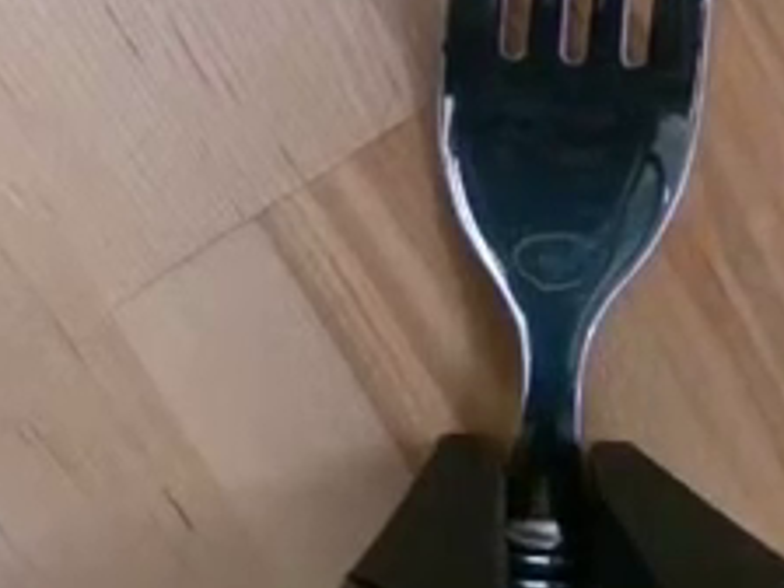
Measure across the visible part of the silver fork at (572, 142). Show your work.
Real size: about 2.1 cm
Edge pixels: (443, 130), (690, 153)
Size in the image = sqrt((690 - 443)^2 + (153 - 130)^2) = 248 px
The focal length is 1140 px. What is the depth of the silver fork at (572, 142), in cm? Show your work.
Depth = focal length * real size / size in the image = 1140 * 2.1 / 248 = 9.7 cm
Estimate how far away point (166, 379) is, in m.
0.101
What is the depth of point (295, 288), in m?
0.099
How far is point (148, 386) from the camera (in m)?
0.101
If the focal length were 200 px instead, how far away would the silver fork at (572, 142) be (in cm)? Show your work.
Depth = focal length * real size / size in the image = 200 * 2.1 / 248 = 1.7 cm
